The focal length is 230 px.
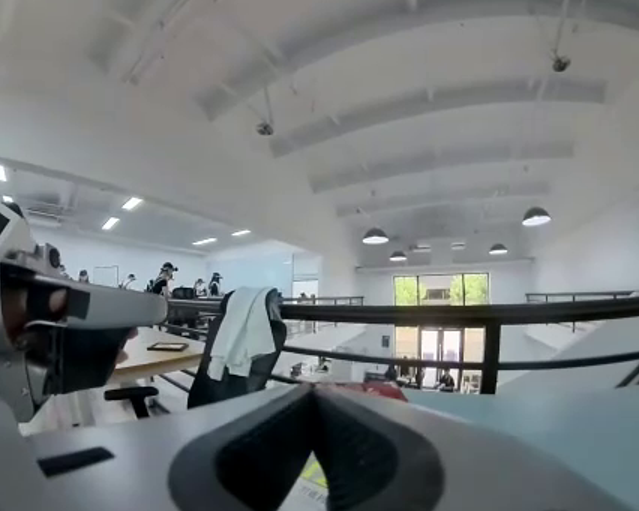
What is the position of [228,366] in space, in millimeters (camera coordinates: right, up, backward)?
(-373, -448, -822)

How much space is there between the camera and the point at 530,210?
3084 millimetres

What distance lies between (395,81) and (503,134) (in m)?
2.147

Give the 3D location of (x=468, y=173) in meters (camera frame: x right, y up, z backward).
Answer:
(3.017, 1.733, -4.030)

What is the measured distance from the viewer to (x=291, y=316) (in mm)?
1083

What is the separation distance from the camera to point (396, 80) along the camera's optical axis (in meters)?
2.508

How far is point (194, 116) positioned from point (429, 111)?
3.271m

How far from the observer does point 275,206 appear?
163.66 inches

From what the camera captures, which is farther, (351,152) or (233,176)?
(351,152)

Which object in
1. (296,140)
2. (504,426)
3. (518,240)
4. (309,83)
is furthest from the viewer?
(518,240)

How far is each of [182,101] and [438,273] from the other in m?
6.693

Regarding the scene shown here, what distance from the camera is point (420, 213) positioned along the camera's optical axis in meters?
5.564

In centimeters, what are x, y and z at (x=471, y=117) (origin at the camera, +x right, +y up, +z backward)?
(232.6, 218.4, -286.2)

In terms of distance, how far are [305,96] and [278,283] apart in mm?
3857

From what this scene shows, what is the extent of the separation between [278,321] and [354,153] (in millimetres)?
3928

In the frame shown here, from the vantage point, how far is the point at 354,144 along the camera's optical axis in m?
3.837

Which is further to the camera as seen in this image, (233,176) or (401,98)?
(233,176)

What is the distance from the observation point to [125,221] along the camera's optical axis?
4265 mm

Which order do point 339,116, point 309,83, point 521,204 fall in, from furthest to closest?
point 521,204 → point 339,116 → point 309,83

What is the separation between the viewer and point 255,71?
2.291 m

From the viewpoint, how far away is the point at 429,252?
5.952 m

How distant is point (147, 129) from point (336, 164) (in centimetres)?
328.4

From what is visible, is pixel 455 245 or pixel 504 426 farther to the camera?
pixel 455 245
